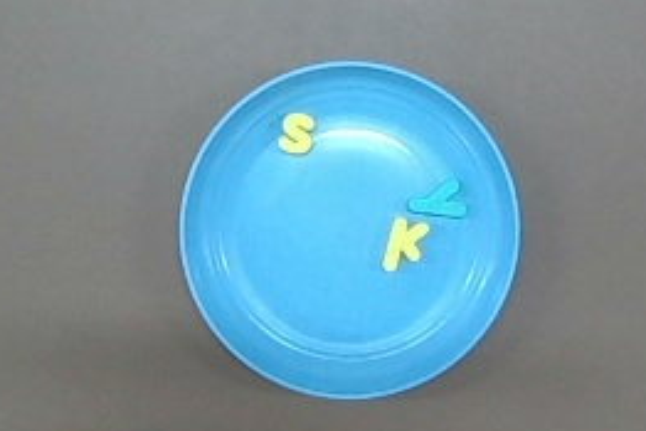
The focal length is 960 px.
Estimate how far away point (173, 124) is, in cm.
57.5
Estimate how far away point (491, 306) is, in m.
0.562
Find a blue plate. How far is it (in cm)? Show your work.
Location: (353, 205)
Edges: (231, 111), (468, 348)
Size in pixels = √((468 − 231)² + (348 − 111)²) = 335 px
Real size ≈ 19.7 cm
Depth = focal length × real size ÷ size in pixels = 960 × 19.7 ÷ 335 = 56.5 cm
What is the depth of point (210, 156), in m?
0.554
